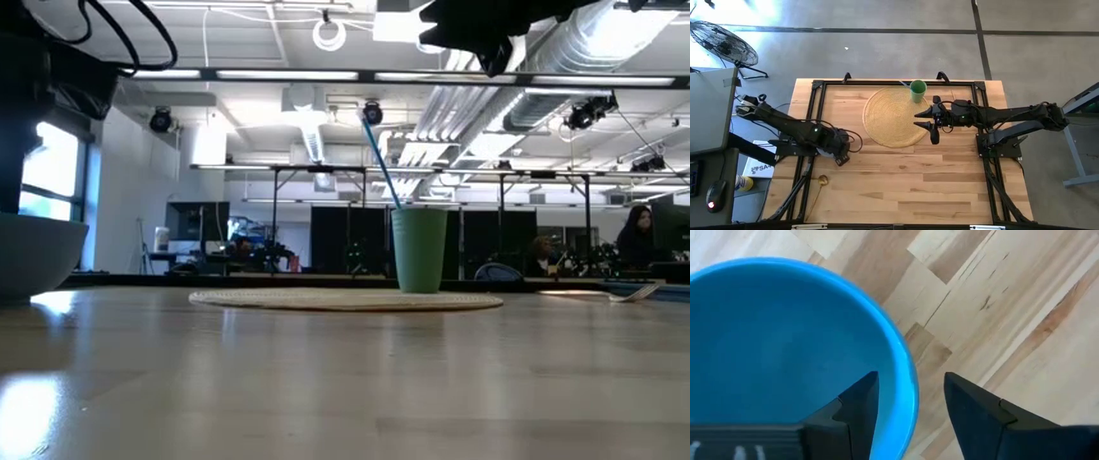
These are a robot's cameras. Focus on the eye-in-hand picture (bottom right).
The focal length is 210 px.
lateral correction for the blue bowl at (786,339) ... Left
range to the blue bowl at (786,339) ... 16.4 cm
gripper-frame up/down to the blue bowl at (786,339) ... 0.5 cm up
